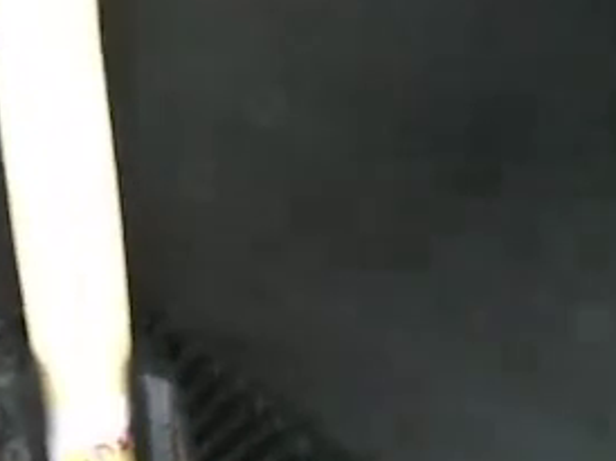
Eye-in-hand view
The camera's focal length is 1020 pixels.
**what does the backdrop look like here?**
It's a plain, blurry, very dark grey area with little detail.

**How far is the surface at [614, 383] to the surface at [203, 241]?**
58 mm

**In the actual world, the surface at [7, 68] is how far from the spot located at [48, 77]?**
5 mm

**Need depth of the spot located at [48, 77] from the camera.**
104 mm

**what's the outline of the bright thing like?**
It's a long, nearly straight strip that narrows near the bottom of the view.

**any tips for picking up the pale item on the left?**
Close the jaws across its narrow width, gently at first since its material isn't clear.

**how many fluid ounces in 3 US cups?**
24 fluid ounces

